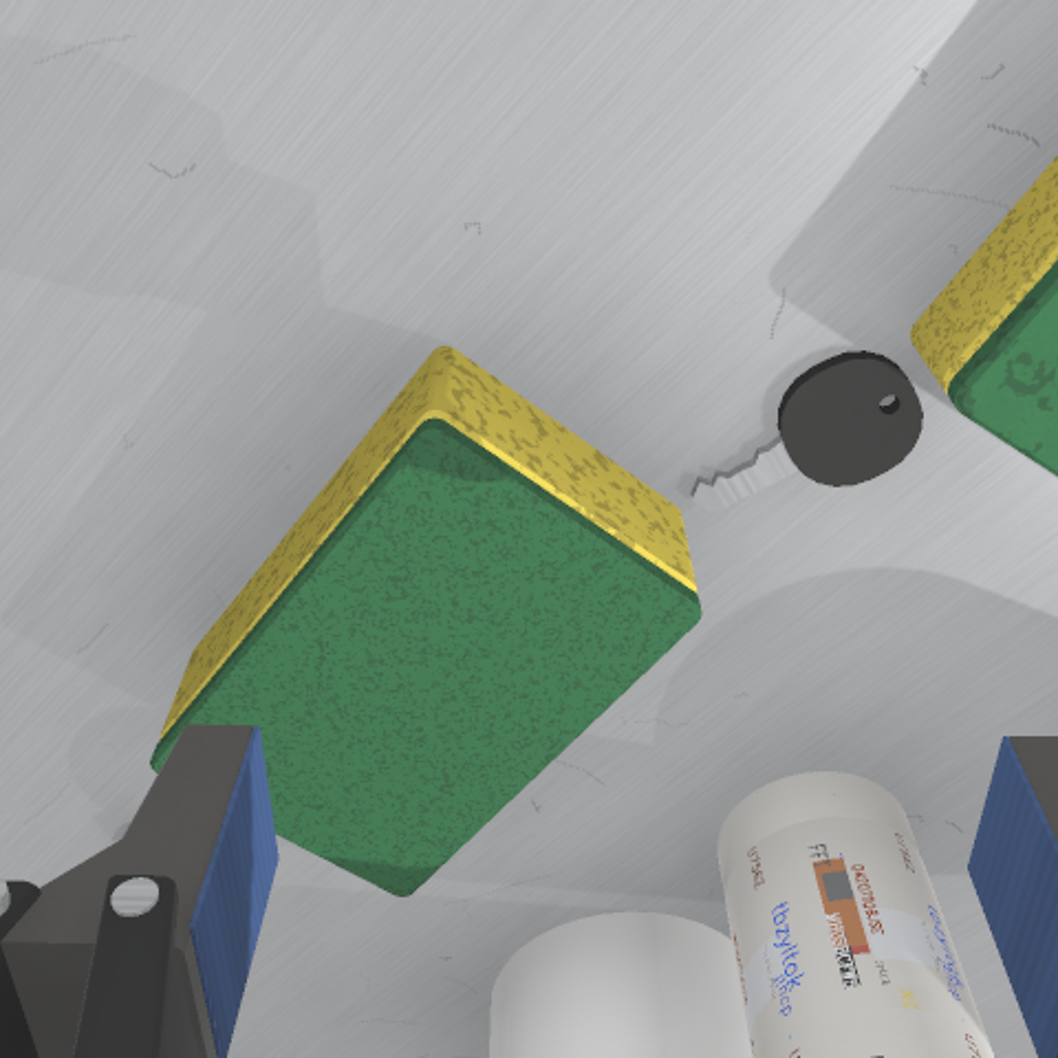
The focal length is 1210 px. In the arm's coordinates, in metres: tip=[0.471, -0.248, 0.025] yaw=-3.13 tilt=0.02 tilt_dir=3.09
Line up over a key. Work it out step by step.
Key: at (829, 430)
Going straight down, the gripper lands at: (591, 429)
Offset right in the picture ≈ 0.046 m
Offset up in the picture ≈ 0.002 m
Picture right, in the arm's axes = (cos(yaw), sin(yaw)) = (cos(-3.13), sin(-3.13)) = (-1.000, -0.012)
Picture up, in the arm's axes = (-sin(yaw), cos(yaw)) = (0.012, -1.000)
Move = offset right · picture right + offset up · picture up = 0.046 · (-1.000, -0.012) + 0.002 · (0.012, -1.000) = (-0.046, -0.003) m
New position = tip + move = (0.471, -0.248) + (-0.046, -0.003) = (0.425, -0.251) m
Length of the move = √((-0.046)² + (-0.003)²) = 0.046 m
Already lined up (within 0.02 m)? 0.046 ≥ 0.02, so no
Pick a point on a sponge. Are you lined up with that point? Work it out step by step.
Sponge: at (439, 624)
Going straight down, the gripper lands at: (591, 429)
Offset right in the picture ≈ -0.028 m
Offset up in the picture ≈ -0.021 m
Picture right, in the arm's axes = (cos(yaw), sin(yaw)) = (cos(-3.13), sin(-3.13)) = (-1.000, -0.012)
Picture up, in the arm's axes = (-sin(yaw), cos(yaw)) = (0.012, -1.000)
Move = offset right · picture right + offset up · picture up = -0.028 · (-1.000, -0.012) + (-0.021) · (0.012, -1.000) = (0.028, 0.021) m
New position = tip + move = (0.471, -0.248) + (0.028, 0.021) = (0.499, -0.227) m
Length of the move = √(0.028² + 0.021²) = 0.035 m
Lined up (within 0.02 m)? 0.035 ≥ 0.02, so no
